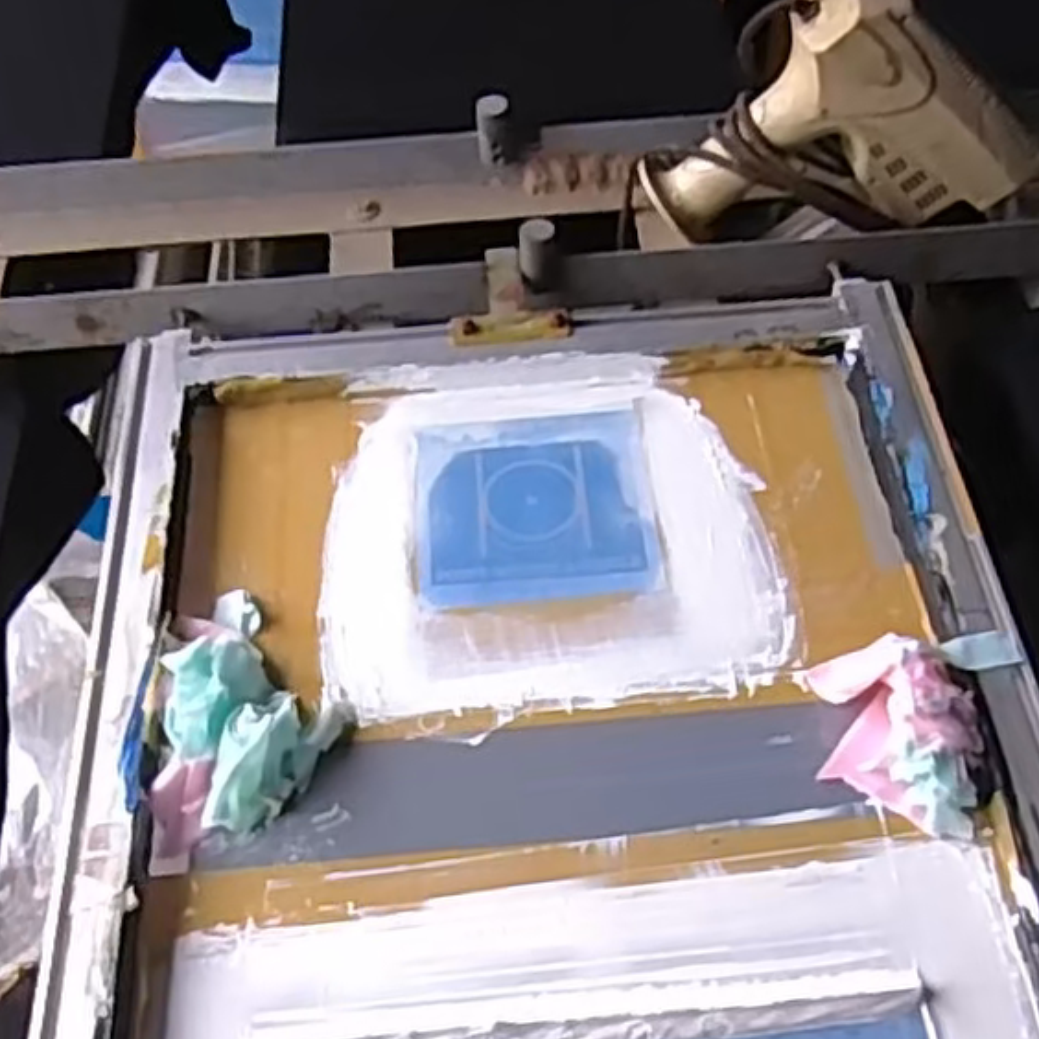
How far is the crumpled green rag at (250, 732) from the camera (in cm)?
67.1
